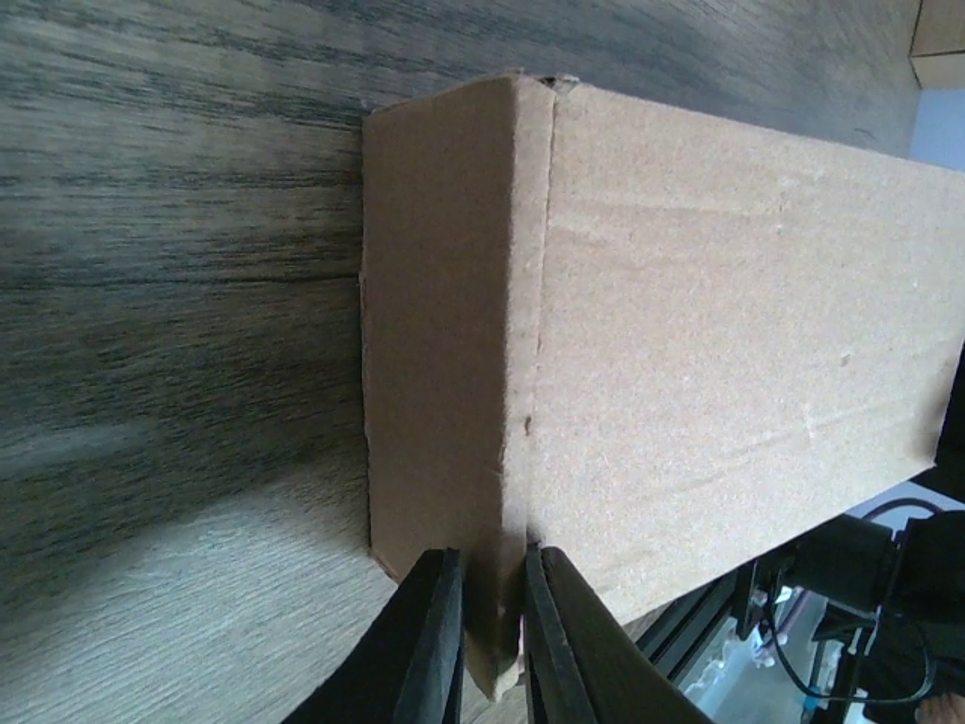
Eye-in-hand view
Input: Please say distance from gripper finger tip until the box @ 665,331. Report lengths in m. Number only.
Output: 0.051
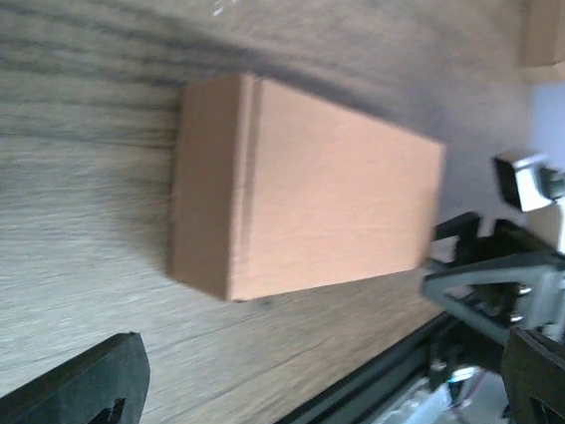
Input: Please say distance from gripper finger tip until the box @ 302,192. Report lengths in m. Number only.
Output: 0.091
